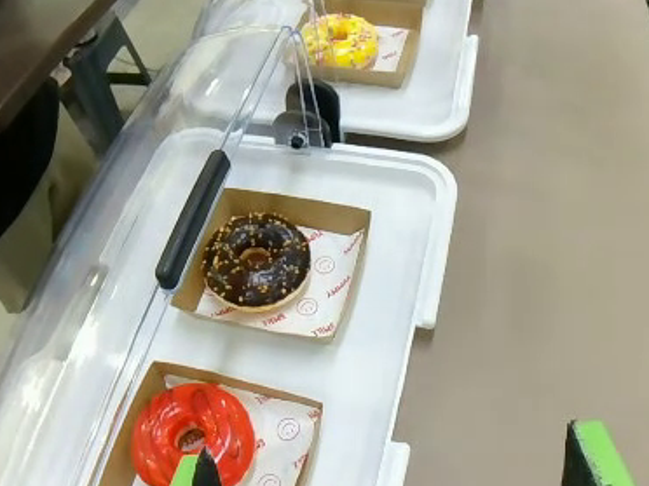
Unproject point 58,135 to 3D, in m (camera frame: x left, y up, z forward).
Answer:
(0.393, 0.162, 0.872)

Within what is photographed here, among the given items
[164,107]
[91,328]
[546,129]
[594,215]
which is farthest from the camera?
[546,129]

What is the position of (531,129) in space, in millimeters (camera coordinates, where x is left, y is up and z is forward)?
(-218, 121, 640)

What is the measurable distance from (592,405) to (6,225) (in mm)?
752

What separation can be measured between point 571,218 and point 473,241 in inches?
4.01

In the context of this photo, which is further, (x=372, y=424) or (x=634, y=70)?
(x=634, y=70)

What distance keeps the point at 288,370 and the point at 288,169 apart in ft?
0.684

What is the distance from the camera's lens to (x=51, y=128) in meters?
0.839

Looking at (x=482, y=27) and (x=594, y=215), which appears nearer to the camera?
(x=594, y=215)

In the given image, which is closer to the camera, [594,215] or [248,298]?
[248,298]

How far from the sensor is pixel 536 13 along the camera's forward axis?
0.765 metres

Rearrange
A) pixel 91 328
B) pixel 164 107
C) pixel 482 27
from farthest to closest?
1. pixel 482 27
2. pixel 164 107
3. pixel 91 328

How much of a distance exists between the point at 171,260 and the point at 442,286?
0.282 m

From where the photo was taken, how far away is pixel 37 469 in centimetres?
29.7

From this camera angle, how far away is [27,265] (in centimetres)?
88.1

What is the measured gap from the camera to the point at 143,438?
0.442m

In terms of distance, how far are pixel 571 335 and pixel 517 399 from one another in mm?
78

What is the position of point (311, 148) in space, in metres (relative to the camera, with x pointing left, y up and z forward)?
(0.013, 0.091, 0.608)

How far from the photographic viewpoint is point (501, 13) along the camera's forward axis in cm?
76.8

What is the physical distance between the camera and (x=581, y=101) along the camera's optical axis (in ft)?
2.176

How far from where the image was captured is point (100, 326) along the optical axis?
1.116ft

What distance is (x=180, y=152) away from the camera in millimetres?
407

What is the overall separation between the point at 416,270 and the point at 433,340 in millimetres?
64
